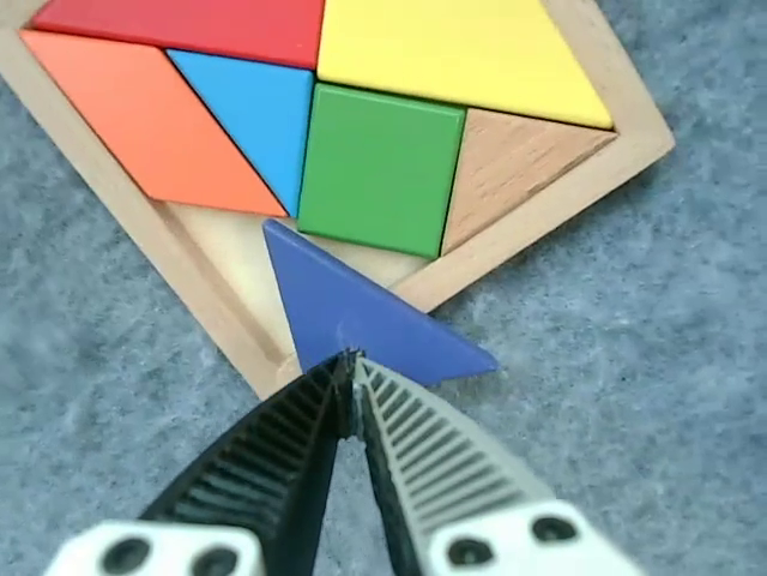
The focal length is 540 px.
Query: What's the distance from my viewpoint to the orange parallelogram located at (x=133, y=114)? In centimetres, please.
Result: 13.1
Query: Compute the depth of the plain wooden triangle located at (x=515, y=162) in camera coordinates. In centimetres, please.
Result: 12.5
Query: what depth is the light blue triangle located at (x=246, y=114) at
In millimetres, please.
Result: 128
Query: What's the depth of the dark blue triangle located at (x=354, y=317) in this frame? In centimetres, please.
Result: 13.2
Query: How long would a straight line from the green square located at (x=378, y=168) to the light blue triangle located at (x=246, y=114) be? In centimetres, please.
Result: 3.4
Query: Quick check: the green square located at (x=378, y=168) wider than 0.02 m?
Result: yes
